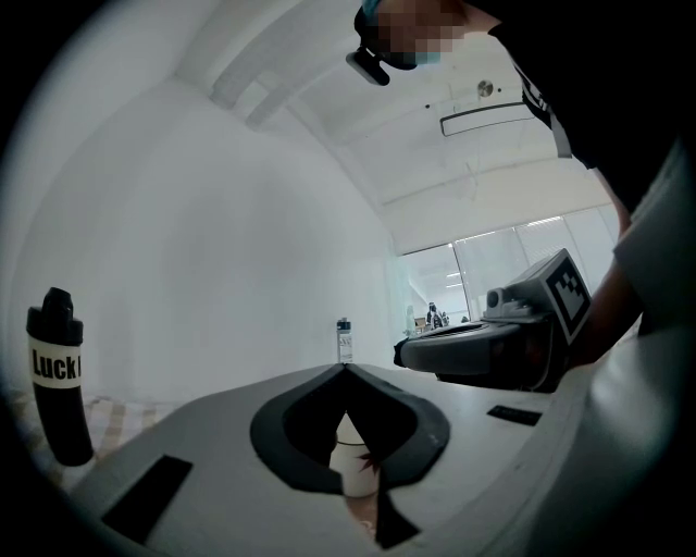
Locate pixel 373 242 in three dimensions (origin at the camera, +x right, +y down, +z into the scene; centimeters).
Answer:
(28.1, -39.8, 179.8)

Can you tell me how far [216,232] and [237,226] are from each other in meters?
0.082

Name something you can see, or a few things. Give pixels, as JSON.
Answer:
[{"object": "cup", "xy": [351, 467]}]

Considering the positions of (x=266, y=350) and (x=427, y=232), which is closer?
(x=266, y=350)

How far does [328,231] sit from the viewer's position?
1037 millimetres

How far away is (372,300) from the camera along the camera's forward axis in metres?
1.405

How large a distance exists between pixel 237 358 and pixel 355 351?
725 millimetres

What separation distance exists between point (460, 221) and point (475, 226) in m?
0.286

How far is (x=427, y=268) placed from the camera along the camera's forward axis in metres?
3.006

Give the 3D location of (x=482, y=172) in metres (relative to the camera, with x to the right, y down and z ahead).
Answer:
(2.439, -1.920, 2.180)

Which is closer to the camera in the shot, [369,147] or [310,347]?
[310,347]

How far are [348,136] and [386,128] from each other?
0.507 m

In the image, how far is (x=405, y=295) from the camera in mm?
2556

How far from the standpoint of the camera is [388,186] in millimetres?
2613

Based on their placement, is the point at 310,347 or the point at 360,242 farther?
the point at 360,242

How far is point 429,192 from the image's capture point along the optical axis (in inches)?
105.00

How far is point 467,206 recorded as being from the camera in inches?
94.53

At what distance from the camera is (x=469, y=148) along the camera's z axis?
1.797 meters
